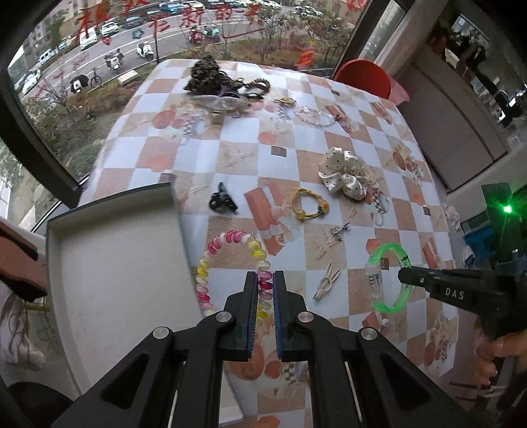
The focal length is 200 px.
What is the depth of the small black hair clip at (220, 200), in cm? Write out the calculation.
Actual size ~ 3.0 cm
Edges: (210, 207), (230, 195)
Apparent size = sqrt((230 - 210)**2 + (207 - 195)**2) = 23 px
Distance = focal length * actual size / apparent size = 200 * 3.0 / 23 = 26.1 cm
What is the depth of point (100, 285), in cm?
18.4
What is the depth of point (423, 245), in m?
0.32
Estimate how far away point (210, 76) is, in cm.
30.5
